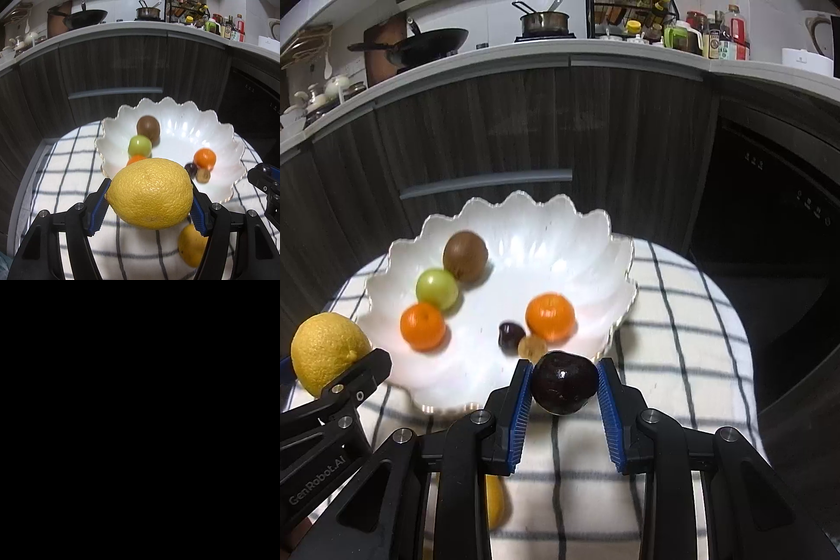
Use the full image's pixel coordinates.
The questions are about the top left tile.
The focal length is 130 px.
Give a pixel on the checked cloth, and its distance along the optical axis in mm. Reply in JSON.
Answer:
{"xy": [62, 168], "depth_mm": 255}

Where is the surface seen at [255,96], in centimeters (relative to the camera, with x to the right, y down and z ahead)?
(53.9, -21.7, 42.4)

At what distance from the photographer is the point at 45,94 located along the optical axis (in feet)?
2.201

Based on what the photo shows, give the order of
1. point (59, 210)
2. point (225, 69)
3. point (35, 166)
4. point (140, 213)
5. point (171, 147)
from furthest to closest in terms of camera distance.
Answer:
point (35, 166) → point (225, 69) → point (171, 147) → point (59, 210) → point (140, 213)

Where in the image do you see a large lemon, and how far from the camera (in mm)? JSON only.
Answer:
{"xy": [150, 192], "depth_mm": 71}

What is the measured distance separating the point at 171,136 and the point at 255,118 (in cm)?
49.3

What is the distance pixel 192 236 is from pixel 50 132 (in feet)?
3.632

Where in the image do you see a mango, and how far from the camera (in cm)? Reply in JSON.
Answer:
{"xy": [192, 244], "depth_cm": 12.4}

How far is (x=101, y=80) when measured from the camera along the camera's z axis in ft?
2.213

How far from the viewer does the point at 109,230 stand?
0.549 feet

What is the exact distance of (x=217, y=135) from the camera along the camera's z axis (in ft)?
0.894

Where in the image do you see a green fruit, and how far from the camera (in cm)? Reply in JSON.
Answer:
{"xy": [140, 146], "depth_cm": 23.4}

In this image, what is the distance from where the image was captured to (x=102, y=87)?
2.311 ft

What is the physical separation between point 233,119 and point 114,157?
0.721 m

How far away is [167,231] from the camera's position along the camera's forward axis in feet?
0.549

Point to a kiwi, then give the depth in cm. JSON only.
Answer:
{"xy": [148, 128], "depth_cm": 26.5}

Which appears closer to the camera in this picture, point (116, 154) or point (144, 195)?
point (144, 195)

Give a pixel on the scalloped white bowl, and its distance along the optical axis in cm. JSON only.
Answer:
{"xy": [224, 134], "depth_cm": 25.6}

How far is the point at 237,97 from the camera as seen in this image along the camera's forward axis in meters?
0.561

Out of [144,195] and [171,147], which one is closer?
[144,195]

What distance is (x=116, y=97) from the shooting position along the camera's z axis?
2.465 ft

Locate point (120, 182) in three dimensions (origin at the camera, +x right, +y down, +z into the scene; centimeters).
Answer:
(-1.3, 2.7, 8.1)

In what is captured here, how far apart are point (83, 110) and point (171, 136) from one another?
26.50 inches
